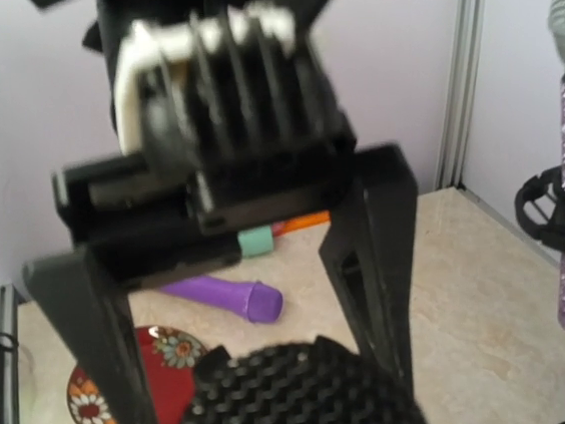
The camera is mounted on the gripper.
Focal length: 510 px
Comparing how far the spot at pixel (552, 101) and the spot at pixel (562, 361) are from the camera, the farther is the spot at pixel (552, 101).
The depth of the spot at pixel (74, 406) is 48.6cm.
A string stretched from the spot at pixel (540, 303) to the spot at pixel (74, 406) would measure 56.7cm.
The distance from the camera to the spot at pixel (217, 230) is 16.4cm.
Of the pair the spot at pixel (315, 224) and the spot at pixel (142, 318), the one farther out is the spot at pixel (315, 224).
